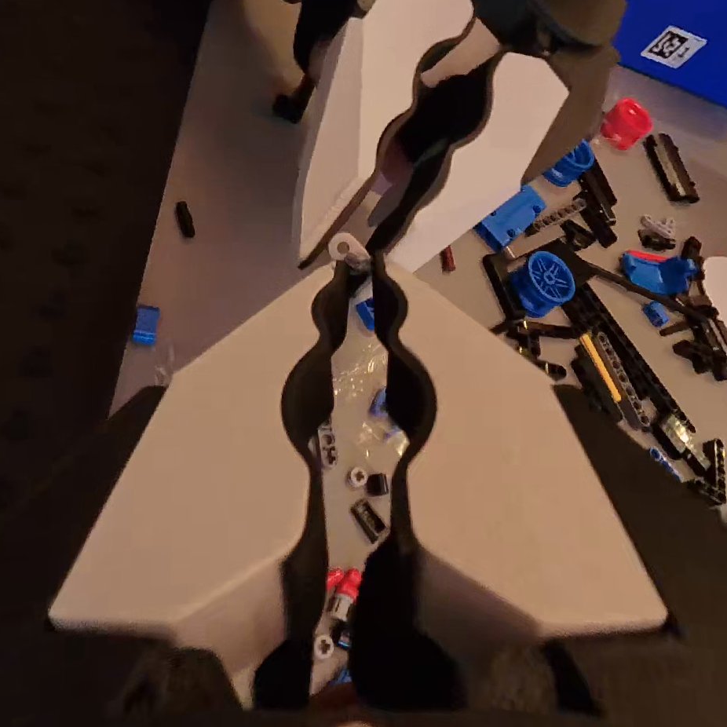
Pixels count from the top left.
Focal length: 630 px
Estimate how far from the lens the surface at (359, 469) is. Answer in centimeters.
26.1 centimeters

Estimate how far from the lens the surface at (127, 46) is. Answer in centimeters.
26.9 centimeters

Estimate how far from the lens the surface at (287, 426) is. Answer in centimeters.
8.9 centimeters

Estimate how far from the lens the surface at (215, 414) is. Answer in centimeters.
8.9 centimeters

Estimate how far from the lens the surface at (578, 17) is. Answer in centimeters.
19.2 centimeters

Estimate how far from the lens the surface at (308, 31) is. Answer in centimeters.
19.4 centimeters

